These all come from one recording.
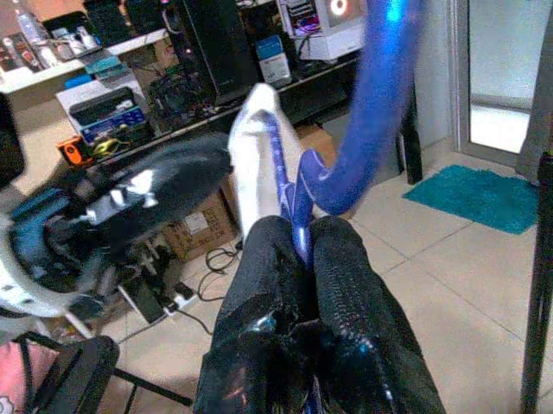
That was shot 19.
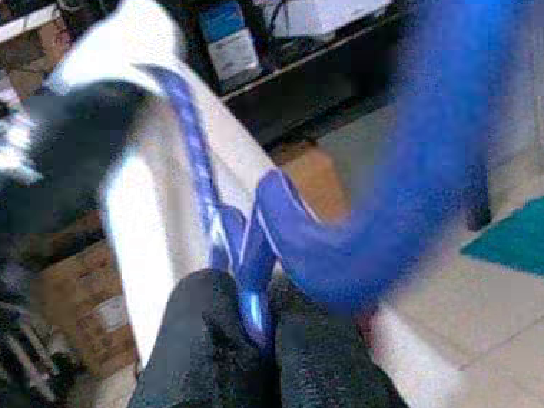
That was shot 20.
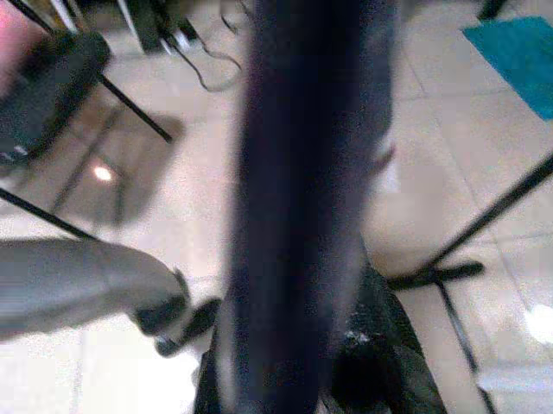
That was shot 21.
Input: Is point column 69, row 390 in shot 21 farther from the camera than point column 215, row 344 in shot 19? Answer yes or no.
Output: Yes.
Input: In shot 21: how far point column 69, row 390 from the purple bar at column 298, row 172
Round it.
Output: Around 96 cm.
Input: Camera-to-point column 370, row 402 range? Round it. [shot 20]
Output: Around 6 cm.
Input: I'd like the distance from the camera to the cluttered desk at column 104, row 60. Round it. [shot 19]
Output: Around 132 cm.
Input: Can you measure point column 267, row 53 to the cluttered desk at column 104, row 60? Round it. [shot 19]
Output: Around 63 cm.
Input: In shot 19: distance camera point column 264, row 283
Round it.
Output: Around 7 cm.
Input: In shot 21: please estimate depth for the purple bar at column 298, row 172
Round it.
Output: Around 8 cm.
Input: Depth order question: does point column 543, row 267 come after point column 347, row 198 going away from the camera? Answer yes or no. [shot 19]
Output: Yes.
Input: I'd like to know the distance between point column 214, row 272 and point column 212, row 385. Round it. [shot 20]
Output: Around 2 cm.
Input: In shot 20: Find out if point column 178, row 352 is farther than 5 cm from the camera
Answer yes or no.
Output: Yes.
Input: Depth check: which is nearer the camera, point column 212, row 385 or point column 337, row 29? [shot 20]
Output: Point column 212, row 385.
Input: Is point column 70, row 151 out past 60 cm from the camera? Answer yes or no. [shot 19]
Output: Yes.
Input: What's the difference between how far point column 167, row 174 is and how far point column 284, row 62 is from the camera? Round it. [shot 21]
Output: Around 92 cm.
